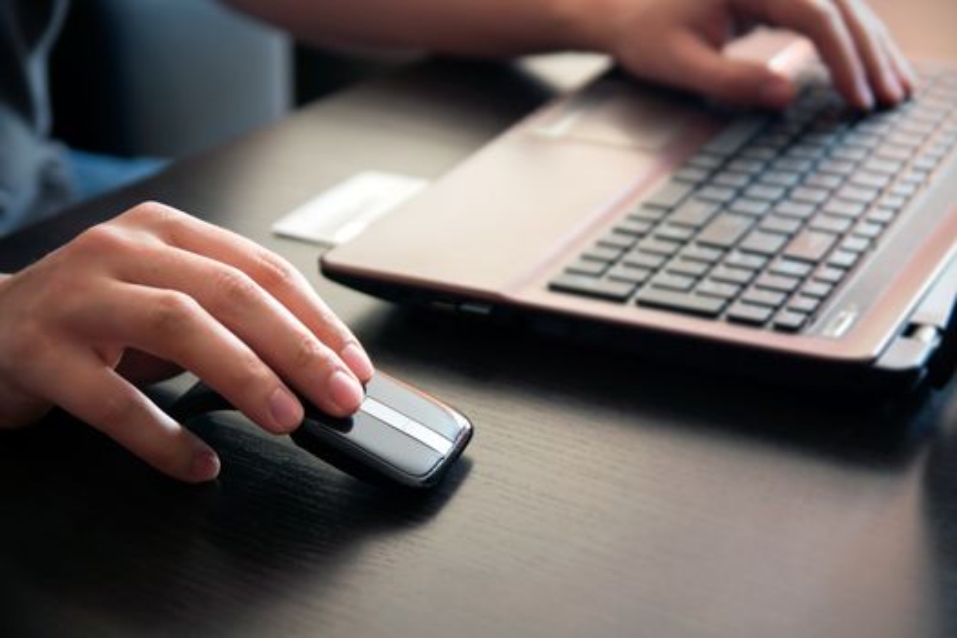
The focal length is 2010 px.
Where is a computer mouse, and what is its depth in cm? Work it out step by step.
Position in the image: (370, 434)
Opposite edges: (174, 405), (465, 445)
Apparent span = √((465 − 174)² + (445 − 405)²) = 294 px
Actual span ≈ 10.4 cm
Distance from the camera = focal length × actual span / apparent span = 2010 × 10.4 / 294 = 71.1 cm
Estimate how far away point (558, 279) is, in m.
0.797
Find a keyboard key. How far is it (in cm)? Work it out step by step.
Position in the image: (682, 301)
Opposite edges: (638, 296), (724, 307)
Apparent span = √((724 − 638)² + (307 − 296)²) = 87 px
Actual span ≈ 3.3 cm
Distance from the camera = focal length × actual span / apparent span = 2010 × 3.3 / 87 = 76.2 cm
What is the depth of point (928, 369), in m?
0.755
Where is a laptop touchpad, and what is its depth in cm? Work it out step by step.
Position in the image: (618, 117)
Opposite edges: (535, 123), (699, 115)
Apparent span = √((699 − 535)² + (123 − 115)²) = 164 px
Actual span ≈ 8.3 cm
Distance from the camera = focal length × actual span / apparent span = 2010 × 8.3 / 164 = 101.7 cm
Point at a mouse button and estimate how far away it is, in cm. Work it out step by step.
Position in the image: (376, 445)
Opposite edges: (303, 425), (440, 462)
Apparent span = √((440 − 303)² + (462 − 425)²) = 142 px
Actual span ≈ 5.0 cm
Distance from the camera = focal length × actual span / apparent span = 2010 × 5.0 / 142 = 70.8 cm
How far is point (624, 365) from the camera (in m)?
0.787
